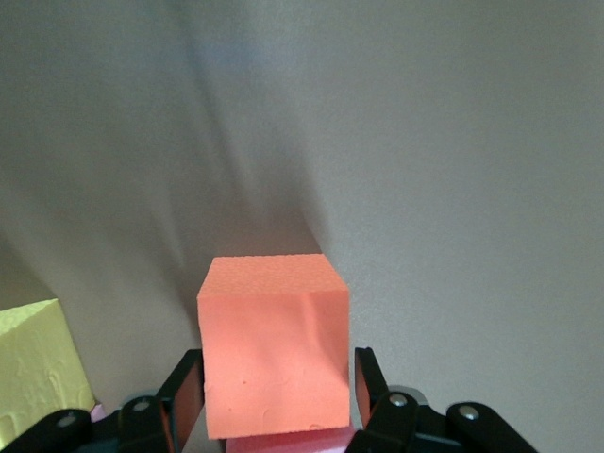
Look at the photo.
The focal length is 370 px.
| lens-to-orange cube located at (274, 343) distance | 14.1 centimeters |
| distant one of the spot at (72, 439), the spot at (197, 212) | The spot at (197, 212) |
| the spot at (229, 260) observed depth | 19.1 centimeters |
| viewer distance to the spot at (549, 185) | 21.4 centimeters |
